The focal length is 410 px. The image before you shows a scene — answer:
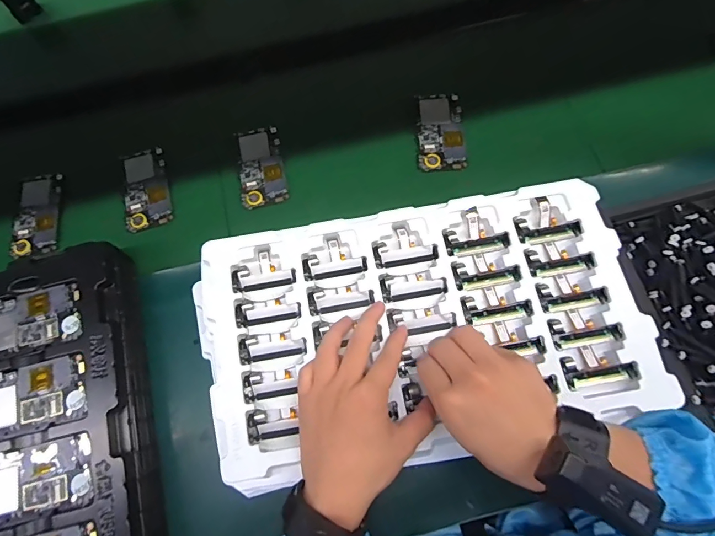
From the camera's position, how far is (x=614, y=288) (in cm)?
44.0

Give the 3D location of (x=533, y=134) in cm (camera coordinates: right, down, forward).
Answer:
(24.0, -18.4, 60.0)

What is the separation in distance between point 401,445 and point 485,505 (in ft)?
0.526

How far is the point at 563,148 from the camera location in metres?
0.591

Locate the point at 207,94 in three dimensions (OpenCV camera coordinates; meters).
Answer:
(-0.242, -0.280, 0.645)

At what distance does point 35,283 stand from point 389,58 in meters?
0.578

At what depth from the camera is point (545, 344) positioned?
1.386ft

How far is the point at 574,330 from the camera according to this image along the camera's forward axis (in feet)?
1.441

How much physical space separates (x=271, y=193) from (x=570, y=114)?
0.430 m

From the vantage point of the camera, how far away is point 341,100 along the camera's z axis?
635 millimetres

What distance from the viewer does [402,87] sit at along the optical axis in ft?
2.039

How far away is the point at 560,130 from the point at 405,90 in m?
0.221

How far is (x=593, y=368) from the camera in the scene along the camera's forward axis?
16.80 inches

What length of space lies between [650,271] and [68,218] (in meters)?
0.733

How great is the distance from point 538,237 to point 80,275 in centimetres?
51.1

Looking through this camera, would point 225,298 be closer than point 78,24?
Yes

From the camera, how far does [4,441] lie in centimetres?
39.5

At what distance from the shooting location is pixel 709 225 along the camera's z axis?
504mm

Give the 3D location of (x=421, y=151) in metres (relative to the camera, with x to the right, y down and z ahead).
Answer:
(0.086, -0.161, 0.584)

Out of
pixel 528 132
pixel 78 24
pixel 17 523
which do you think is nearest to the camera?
pixel 17 523

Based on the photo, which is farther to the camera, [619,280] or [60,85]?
[60,85]

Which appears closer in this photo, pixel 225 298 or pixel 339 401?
pixel 339 401

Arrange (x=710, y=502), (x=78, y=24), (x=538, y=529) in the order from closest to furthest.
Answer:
(x=710, y=502)
(x=538, y=529)
(x=78, y=24)
